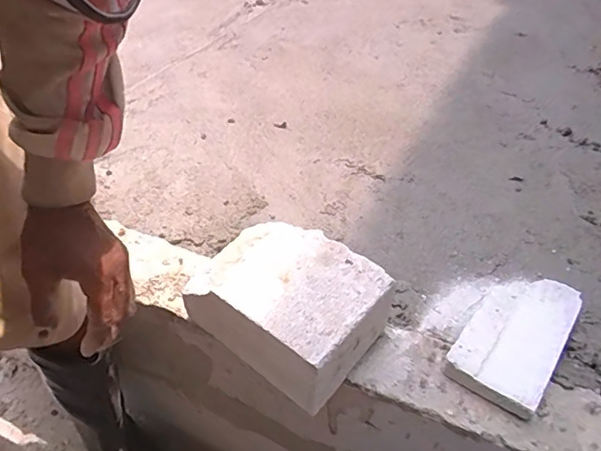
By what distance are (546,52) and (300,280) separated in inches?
47.27

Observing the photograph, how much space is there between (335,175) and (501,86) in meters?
0.56

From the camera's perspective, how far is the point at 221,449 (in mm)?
844

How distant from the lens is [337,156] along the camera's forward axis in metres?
0.90

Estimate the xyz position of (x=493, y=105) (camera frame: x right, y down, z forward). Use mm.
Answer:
(427, -265, 1082)

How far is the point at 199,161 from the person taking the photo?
0.89 m

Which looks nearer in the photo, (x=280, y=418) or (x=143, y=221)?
(x=280, y=418)

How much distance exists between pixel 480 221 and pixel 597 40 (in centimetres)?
105.8

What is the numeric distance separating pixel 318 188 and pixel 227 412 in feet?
1.26

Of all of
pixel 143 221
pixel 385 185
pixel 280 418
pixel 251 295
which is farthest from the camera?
pixel 385 185

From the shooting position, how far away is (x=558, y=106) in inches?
43.07

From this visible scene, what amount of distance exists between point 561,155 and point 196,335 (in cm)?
75.6

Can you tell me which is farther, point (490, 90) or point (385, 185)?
point (490, 90)

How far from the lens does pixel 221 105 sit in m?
1.03

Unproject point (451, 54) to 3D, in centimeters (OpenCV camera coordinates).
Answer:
(39.8, -45.0, 129.3)

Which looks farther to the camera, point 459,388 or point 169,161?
point 169,161

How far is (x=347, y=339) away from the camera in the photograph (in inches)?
18.68

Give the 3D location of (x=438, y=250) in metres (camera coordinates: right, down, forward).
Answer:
(0.203, 0.037, 0.723)

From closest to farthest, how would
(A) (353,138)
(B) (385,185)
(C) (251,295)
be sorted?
(C) (251,295) < (B) (385,185) < (A) (353,138)

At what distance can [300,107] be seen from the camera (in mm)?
1048

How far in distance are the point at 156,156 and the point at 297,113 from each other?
12.20 inches

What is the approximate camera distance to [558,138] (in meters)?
0.98

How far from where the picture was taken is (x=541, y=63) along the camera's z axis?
4.233 ft
